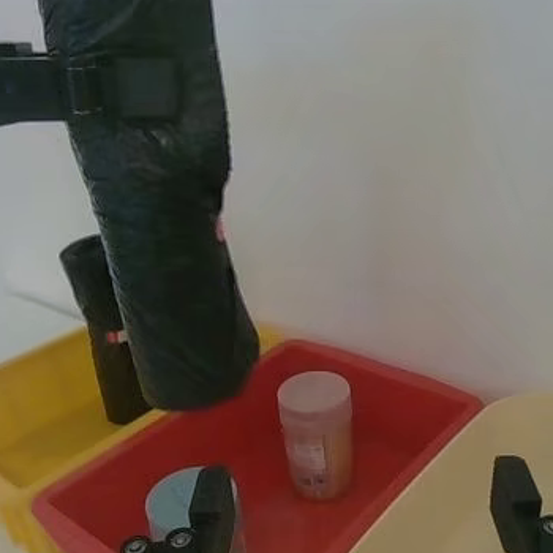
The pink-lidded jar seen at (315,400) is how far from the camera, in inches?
16.3in
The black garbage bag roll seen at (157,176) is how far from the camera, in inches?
8.5in
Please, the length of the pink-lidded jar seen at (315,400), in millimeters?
89mm
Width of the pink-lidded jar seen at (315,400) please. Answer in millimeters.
45mm
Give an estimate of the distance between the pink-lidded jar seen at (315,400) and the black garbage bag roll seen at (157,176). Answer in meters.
0.226m
